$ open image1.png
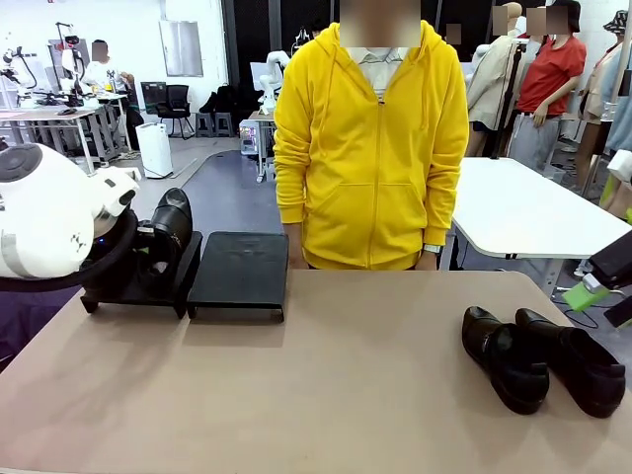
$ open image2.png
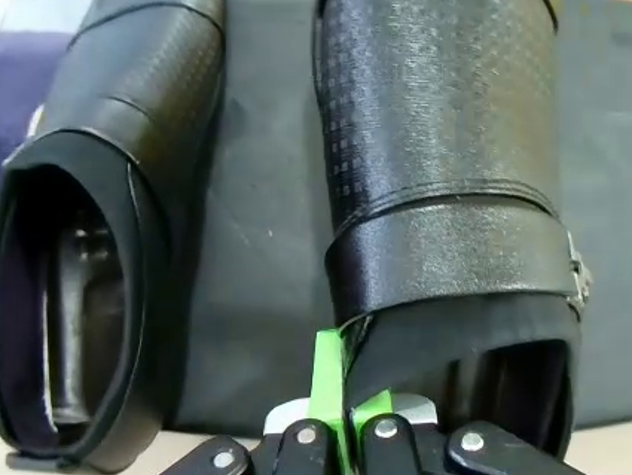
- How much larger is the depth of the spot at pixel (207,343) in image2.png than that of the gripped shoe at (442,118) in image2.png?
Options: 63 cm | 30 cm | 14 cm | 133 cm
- 14 cm
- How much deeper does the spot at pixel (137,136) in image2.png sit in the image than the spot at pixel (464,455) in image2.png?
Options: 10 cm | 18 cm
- 10 cm
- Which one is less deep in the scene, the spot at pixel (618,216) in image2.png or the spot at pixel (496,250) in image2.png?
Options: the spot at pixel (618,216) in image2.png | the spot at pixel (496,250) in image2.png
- the spot at pixel (496,250) in image2.png
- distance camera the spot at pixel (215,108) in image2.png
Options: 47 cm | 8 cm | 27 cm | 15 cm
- 27 cm
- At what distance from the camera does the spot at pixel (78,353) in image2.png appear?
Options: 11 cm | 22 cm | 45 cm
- 22 cm
